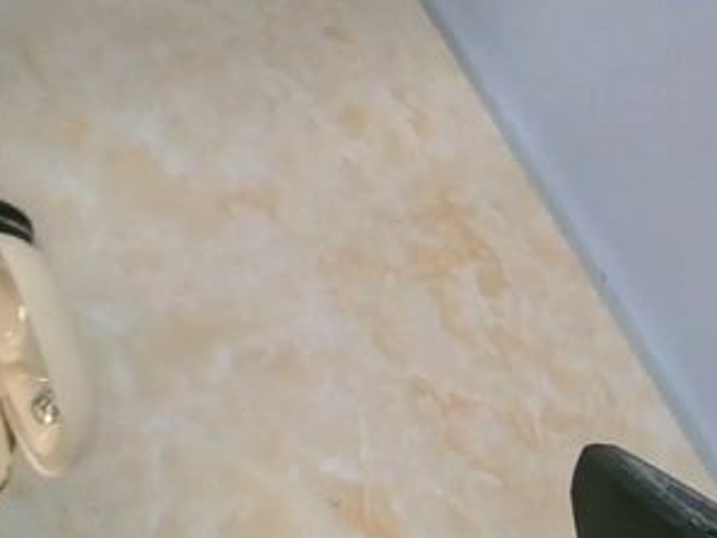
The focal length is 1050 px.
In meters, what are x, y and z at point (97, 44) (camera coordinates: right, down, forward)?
(-0.159, -0.136, 0.634)

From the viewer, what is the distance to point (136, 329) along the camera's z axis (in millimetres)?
553

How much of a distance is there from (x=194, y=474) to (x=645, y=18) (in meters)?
0.413

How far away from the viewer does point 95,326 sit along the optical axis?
1.782 ft

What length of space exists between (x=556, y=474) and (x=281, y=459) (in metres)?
0.182

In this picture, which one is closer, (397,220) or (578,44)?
(397,220)

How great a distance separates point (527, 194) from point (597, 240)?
0.198 ft

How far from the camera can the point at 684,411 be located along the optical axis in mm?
715

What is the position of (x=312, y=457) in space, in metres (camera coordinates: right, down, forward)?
(-0.026, 0.103, 0.565)

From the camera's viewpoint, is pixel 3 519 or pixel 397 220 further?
pixel 397 220

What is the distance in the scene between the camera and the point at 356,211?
26.18 inches

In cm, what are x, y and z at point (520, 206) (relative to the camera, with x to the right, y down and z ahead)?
(11.1, -4.3, 73.4)

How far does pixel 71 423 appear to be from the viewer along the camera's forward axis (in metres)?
0.208

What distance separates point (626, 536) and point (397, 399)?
48.5 cm

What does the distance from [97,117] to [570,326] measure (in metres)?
0.333

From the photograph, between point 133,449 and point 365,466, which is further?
point 365,466

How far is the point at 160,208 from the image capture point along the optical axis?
0.597m

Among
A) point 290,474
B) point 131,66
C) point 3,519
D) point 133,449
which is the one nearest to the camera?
point 3,519

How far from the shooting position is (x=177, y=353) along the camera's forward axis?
55.7 centimetres

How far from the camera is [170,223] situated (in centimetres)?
59.6

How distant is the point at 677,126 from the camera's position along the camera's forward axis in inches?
27.27

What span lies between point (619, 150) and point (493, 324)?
0.160 meters

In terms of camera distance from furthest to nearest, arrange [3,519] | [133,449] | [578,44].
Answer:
[578,44], [133,449], [3,519]
